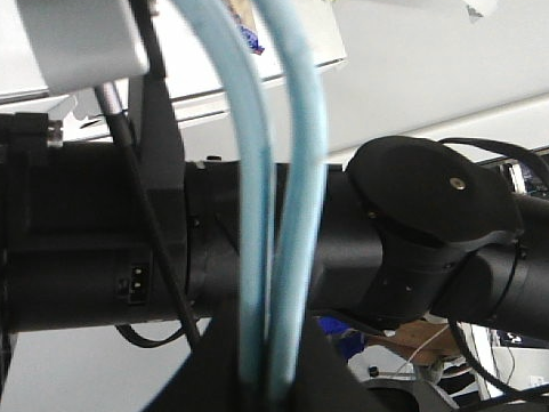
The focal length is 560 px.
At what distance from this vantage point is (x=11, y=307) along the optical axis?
16.7 cm

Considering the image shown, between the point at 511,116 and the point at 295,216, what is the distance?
1.261 m

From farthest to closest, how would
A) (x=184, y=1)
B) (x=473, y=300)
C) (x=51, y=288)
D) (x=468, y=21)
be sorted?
(x=468, y=21) > (x=473, y=300) > (x=51, y=288) > (x=184, y=1)

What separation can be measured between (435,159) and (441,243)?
1.50 inches

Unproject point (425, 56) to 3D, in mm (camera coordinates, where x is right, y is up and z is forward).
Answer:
(330, 328, 1240)

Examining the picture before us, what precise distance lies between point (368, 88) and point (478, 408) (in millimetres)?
1003

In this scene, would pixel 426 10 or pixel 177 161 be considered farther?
pixel 426 10

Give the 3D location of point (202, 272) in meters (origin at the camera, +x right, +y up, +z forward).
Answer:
(-0.024, -0.022, 0.184)

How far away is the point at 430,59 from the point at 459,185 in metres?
1.107

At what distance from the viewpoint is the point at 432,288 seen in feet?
0.715

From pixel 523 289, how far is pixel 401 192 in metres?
0.062

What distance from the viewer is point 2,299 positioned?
154 millimetres

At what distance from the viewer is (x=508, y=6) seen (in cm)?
115.6

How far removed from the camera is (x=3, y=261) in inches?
5.93

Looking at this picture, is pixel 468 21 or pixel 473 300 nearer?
pixel 473 300

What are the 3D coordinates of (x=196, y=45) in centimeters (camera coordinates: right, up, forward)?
(-9.1, 18.9, 65.5)

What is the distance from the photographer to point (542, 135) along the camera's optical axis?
3.999ft

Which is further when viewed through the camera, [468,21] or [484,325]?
[468,21]

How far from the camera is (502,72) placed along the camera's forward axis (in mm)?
1207

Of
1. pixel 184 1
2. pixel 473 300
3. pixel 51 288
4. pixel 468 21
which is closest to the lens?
pixel 184 1

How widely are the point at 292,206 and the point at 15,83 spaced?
1.226 feet

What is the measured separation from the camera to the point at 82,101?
46.7 cm

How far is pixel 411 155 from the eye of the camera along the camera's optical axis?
216 millimetres
